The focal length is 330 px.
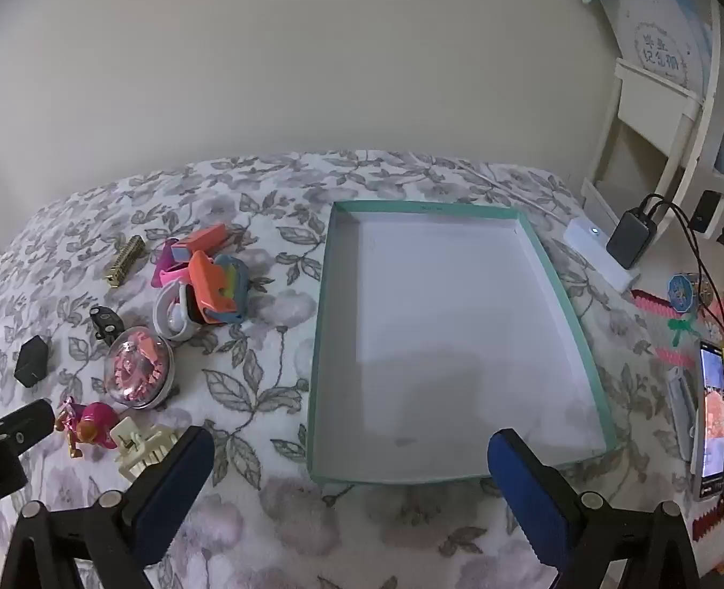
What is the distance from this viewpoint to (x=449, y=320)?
0.933ft

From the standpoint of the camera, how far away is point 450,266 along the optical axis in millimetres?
330

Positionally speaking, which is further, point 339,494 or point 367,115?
point 367,115

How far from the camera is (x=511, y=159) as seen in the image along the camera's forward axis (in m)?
0.52

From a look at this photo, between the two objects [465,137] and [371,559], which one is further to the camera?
[465,137]

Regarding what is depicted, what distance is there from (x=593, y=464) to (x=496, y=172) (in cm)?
45.4

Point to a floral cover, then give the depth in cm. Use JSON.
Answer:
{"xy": [289, 533], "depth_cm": 16.8}

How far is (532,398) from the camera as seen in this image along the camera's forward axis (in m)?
0.23

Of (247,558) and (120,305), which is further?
(120,305)

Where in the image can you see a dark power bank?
[632, 235]

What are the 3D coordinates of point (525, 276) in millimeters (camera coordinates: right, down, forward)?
(175, -23, 323)

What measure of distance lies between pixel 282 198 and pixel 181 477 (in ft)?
1.29

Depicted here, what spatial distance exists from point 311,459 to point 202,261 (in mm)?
199

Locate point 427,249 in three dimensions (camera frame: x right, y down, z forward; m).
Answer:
(0.070, -0.049, 0.347)

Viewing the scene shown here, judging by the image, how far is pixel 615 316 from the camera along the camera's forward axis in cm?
29.2

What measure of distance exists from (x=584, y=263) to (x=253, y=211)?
43.1 centimetres

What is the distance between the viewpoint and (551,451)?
0.20 metres

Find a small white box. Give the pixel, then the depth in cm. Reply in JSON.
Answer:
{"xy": [595, 252], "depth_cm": 33.9}

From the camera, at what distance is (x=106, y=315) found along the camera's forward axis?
0.855 ft

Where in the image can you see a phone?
(713,418)

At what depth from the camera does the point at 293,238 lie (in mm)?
366

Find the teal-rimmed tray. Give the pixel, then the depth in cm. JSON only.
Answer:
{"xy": [321, 329], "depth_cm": 25.5}
